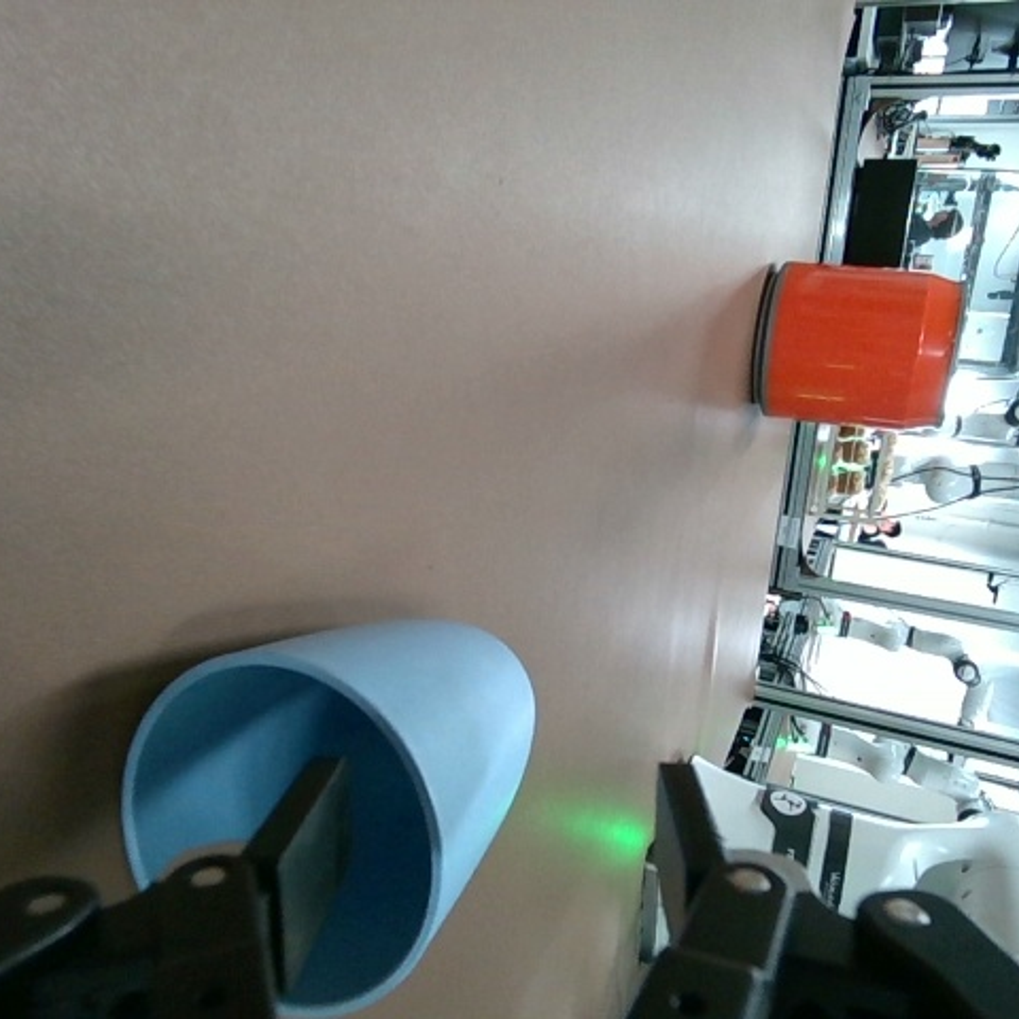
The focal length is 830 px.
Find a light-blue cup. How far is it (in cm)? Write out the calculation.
Pixel: (423, 701)
Edge pixels: (171, 686), (471, 874)
Span in the image = sqrt((471 - 171)**2 + (874 - 686)**2) = 354 px
True span ~ 7.8 cm
Distance from the camera = focal length * true span / span in the image = 830 * 7.8 / 354 = 18.3 cm
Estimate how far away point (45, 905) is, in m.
0.106
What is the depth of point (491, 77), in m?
0.290
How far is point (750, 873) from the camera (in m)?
0.115
